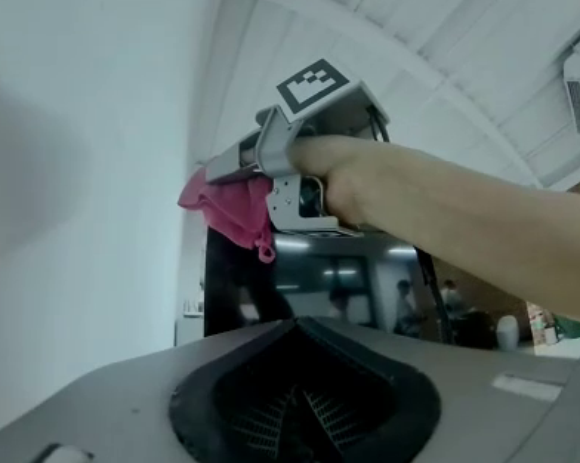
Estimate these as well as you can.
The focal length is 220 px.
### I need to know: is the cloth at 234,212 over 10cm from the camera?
Yes

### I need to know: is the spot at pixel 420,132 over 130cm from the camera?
Yes

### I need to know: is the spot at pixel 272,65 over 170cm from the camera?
No

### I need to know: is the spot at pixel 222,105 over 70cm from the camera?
Yes

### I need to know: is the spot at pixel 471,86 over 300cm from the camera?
No

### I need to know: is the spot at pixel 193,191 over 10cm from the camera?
Yes

